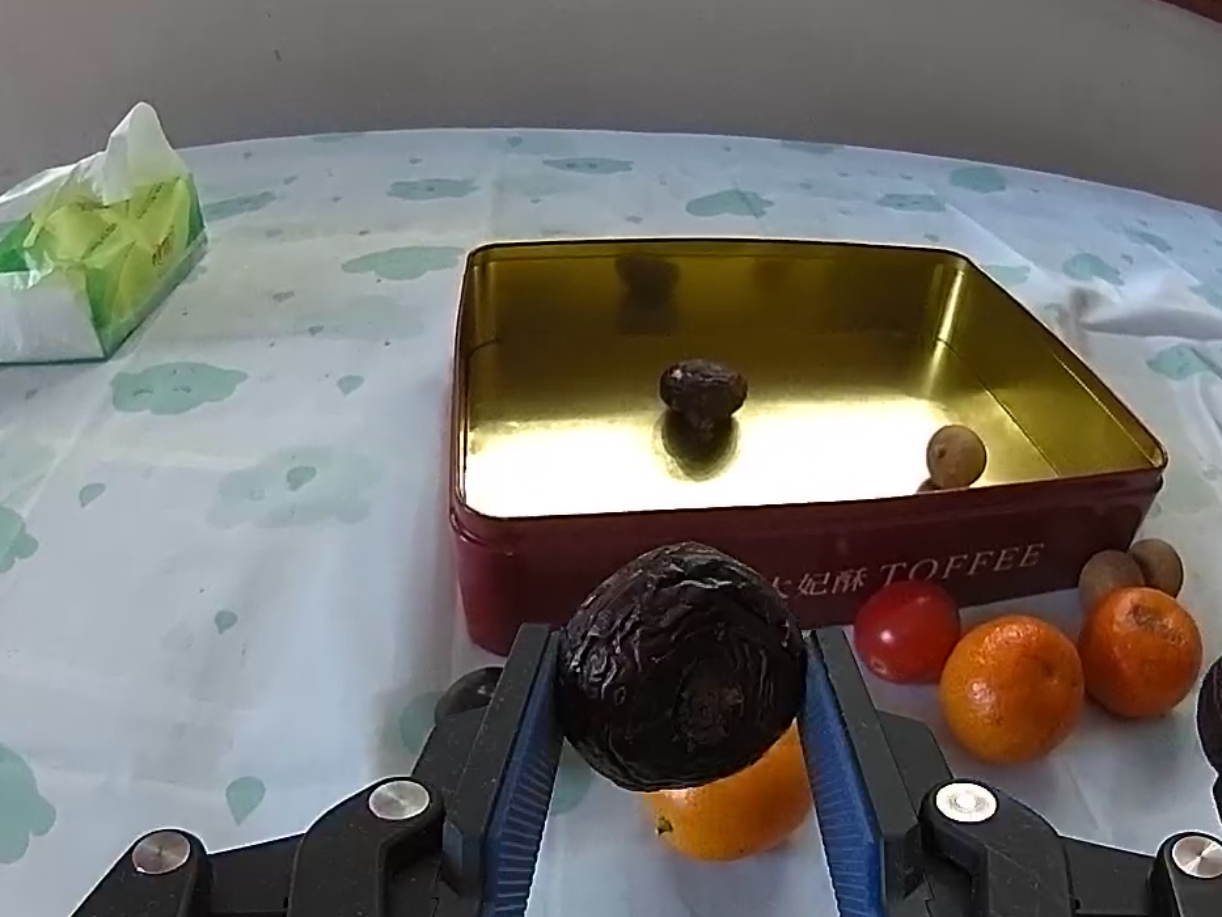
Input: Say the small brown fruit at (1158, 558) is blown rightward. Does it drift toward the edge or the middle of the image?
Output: the edge
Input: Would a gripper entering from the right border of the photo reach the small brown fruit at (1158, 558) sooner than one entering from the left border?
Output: yes
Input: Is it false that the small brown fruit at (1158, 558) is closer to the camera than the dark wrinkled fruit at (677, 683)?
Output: yes
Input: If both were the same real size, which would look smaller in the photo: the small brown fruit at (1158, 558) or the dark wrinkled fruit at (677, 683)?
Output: the small brown fruit
